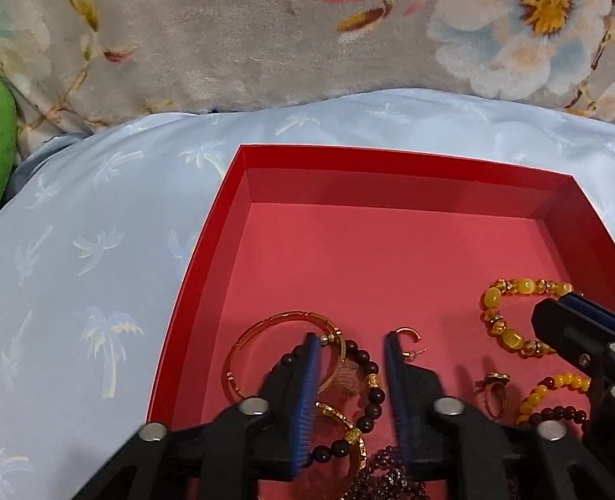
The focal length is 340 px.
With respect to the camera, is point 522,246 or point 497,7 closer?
point 522,246

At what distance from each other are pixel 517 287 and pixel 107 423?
25.2cm

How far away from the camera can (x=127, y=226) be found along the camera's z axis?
223 mm

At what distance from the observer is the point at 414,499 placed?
0.375 feet

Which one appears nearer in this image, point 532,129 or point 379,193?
point 379,193

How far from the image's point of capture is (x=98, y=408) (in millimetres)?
144

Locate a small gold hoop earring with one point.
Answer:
(409,342)

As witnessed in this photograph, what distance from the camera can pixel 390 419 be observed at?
14.3 cm

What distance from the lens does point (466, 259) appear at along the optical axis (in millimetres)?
204

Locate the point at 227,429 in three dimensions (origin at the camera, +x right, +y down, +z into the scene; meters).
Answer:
(-0.019, 0.040, 0.068)

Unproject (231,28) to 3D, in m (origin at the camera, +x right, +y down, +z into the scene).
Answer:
(-0.082, -0.215, 0.278)

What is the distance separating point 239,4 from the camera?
255mm

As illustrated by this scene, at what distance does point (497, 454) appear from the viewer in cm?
5.2

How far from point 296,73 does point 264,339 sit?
0.280m

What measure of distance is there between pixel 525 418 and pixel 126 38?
1.468ft

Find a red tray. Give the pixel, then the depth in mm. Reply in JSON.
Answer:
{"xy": [406, 181], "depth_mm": 217}

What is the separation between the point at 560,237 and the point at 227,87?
13.90 inches

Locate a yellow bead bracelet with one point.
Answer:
[517,320]

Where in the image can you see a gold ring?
(495, 389)

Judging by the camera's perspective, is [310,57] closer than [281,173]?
No

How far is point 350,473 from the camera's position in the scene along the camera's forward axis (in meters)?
0.125

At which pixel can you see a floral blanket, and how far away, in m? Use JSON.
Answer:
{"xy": [351, 4], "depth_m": 0.258}
